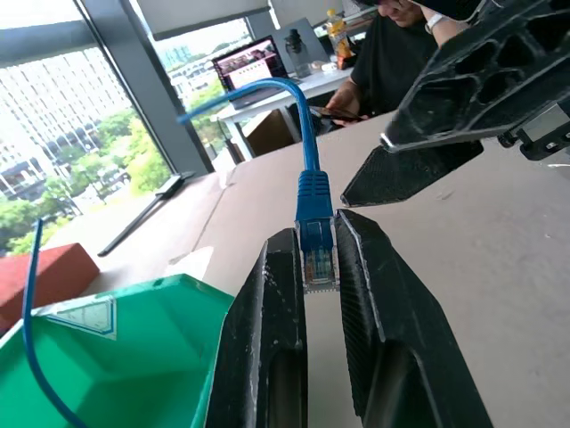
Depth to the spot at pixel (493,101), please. 0.077 metres
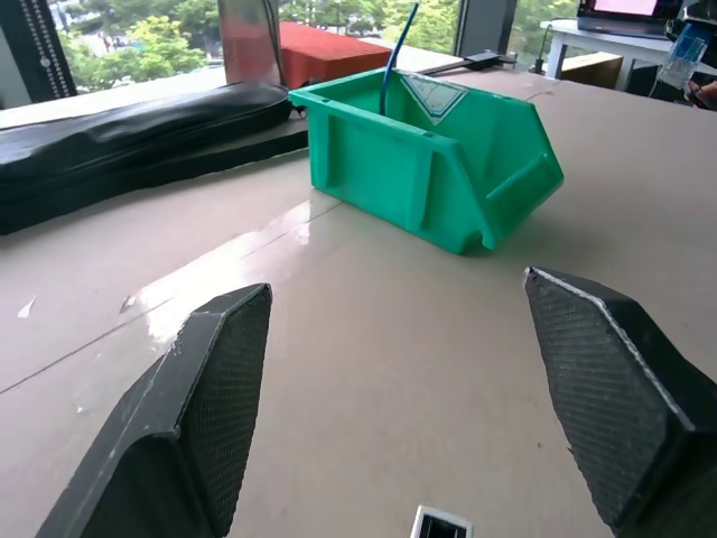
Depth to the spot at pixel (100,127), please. 0.365 metres
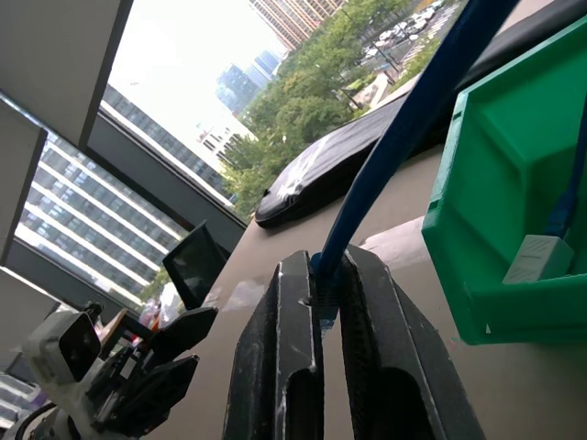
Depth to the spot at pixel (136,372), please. 0.290 metres
